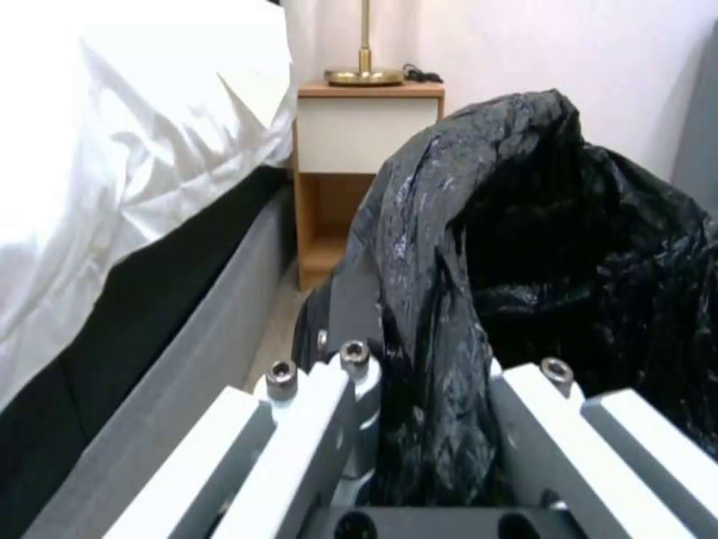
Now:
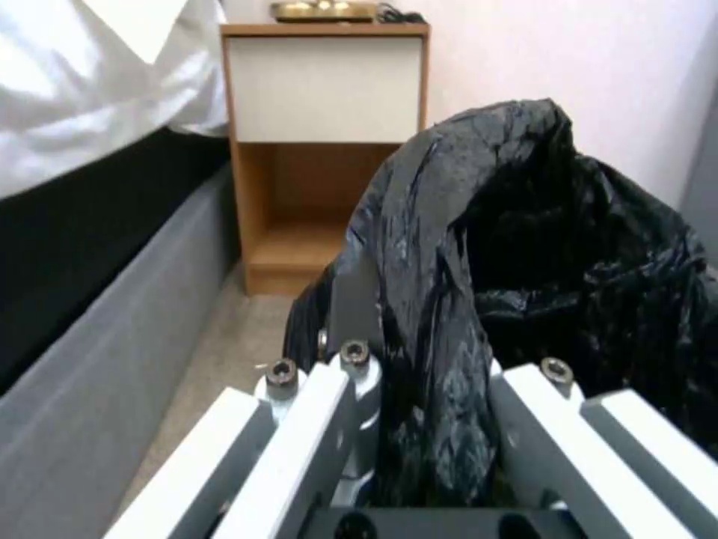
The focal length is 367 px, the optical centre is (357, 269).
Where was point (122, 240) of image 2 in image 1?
[229, 241]
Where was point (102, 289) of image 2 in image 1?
[220, 272]
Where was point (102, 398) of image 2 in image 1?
[225, 342]
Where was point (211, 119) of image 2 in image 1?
[279, 155]
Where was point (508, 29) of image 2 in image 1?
[509, 82]
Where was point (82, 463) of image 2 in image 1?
[217, 380]
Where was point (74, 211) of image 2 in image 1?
[211, 219]
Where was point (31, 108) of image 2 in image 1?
[214, 159]
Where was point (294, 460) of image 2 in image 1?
on the gripper
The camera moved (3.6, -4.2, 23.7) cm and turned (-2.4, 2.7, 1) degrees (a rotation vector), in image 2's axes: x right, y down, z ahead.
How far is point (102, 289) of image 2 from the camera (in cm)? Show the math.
In image 1: (220, 272)
Lens distortion: small
Without the rotation = (220, 272) rotated by (2.4, -2.7, -1) degrees = (200, 259)
Disparity in x = 200 − 102 = 98 px
Pixels from centre = 200 − 357 = -157 px
Depth = (focal length × move right − pixels from centre × move ahead) ÷ disparity = (367 × 3.6 − (-157) × 23.7) ÷ 98 = (1321.2 − (-3720.9)) ÷ 98 = 5042.1 ÷ 98 = 51.5 cm
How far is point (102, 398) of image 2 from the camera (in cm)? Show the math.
In image 1: (225, 342)
Lens distortion: small, but non-square pixels can throw off triangulation
Depth ≈ 45.7 cm
